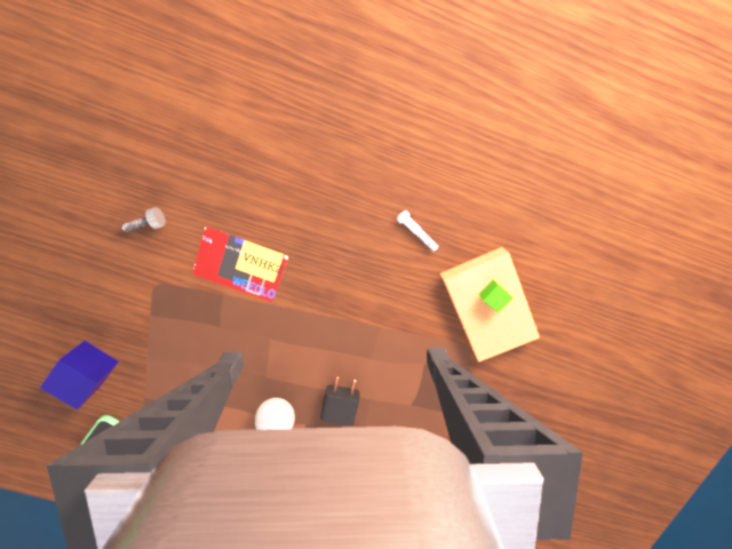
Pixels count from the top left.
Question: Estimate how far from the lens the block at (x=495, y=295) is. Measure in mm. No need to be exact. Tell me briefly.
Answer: Its depth is about 401mm.

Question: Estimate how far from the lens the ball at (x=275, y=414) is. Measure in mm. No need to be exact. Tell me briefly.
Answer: Its depth is about 449mm.

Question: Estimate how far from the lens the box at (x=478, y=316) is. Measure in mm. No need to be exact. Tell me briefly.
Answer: Its depth is about 430mm.

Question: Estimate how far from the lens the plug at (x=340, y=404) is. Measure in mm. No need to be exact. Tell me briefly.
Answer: Its depth is about 462mm.

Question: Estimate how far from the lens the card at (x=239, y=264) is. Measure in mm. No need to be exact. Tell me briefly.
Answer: Its depth is about 432mm.

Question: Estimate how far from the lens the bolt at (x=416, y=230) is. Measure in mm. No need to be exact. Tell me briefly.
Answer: Its depth is about 413mm.

